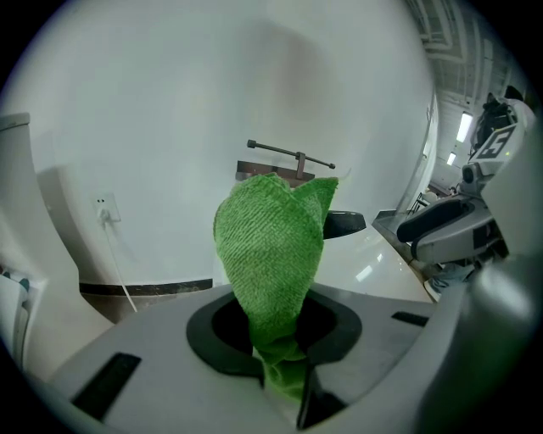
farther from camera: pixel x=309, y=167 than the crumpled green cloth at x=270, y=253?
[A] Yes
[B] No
A

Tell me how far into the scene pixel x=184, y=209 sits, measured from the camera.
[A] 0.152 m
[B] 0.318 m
B

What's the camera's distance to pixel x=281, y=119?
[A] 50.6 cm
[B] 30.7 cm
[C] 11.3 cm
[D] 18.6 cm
B

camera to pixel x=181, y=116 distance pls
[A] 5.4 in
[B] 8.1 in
B

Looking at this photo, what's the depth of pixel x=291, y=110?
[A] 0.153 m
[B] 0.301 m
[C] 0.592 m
B

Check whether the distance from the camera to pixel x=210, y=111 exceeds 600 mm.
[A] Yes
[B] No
B

